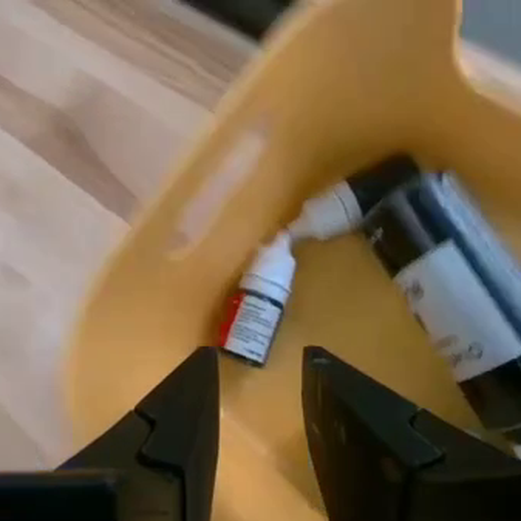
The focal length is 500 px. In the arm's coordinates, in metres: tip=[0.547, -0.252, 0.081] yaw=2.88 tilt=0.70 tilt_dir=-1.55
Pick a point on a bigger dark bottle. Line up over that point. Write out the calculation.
Bigger dark bottle: pixel (475, 316)
Spot straight below the gripper: (294, 392)
Offset right in the picture ≈ 0.055 m
Offset up in the picture ≈ 0.017 m
Picture right, in the arm's axes = (cos(yaw), sin(yaw)) = (cos(2.88), sin(2.88)) = (-0.966, 0.259)
Picture up, in the arm's axes = (-sin(yaw), cos(yaw)) = (-0.259, -0.966)
Move = offset right * picture right + offset up * picture up = 0.055 * (-0.966, 0.259) + 0.017 * (-0.259, -0.966) = (-0.058, -0.002) m
New position = tip + move = (0.547, -0.252) + (-0.058, -0.002) = (0.489, -0.254) m
Distance to move = sqrt((-0.058)^2 + (-0.002)^2) = 0.058 m
Lined up to begin with (within 0.02 m)? 0.058 >= 0.02, so no
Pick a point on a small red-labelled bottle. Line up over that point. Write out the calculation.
Small red-labelled bottle: pixel (255, 306)
Spot straight below the gripper: (294, 392)
Offset right in the picture ≈ -0.010 m
Offset up in the picture ≈ 0.026 m
Picture right, in the arm's axes = (cos(yaw), sin(yaw)) = (cos(2.88), sin(2.88)) = (-0.966, 0.259)
Picture up, in the arm's axes = (-sin(yaw), cos(yaw)) = (-0.259, -0.966)
Move = offset right * picture right + offset up * picture up = -0.010 * (-0.966, 0.259) + 0.026 * (-0.259, -0.966) = (0.003, -0.028) m
New position = tip + move = (0.547, -0.252) + (0.003, -0.028) = (0.550, -0.280) m
Distance to move = sqrt(0.003^2 + (-0.028)^2) = 0.028 m
Lined up to begin with (within 0.02 m)? 0.028 >= 0.02, so no
